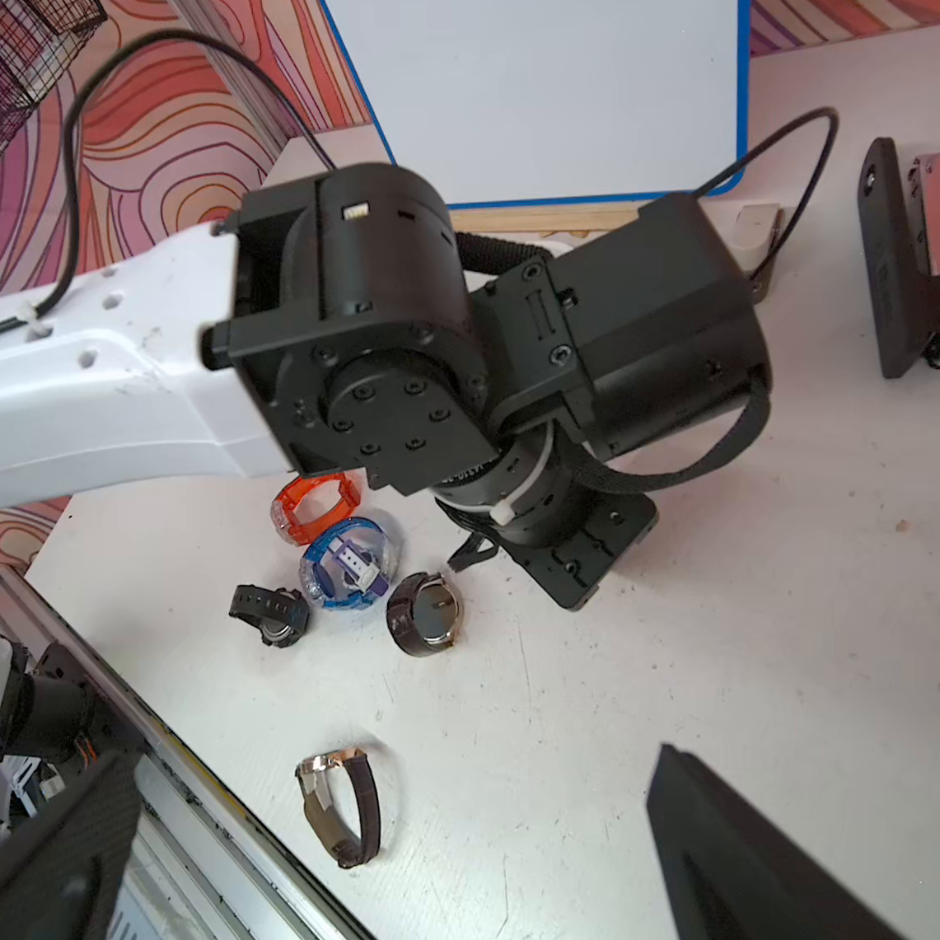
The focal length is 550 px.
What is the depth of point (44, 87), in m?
0.595
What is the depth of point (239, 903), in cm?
38.3
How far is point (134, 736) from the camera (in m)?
0.484
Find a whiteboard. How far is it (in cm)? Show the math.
Location: (539, 86)
Edge pixels: (362, 91), (746, 91)
Apparent size = 746 - 362 = 384 px
True size ≈ 29.5 cm
Depth = focal length * true size / apparent size = 550 * 29.5 / 384 = 42.3 cm
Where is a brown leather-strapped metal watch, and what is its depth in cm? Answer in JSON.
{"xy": [353, 852], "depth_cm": 35.0}
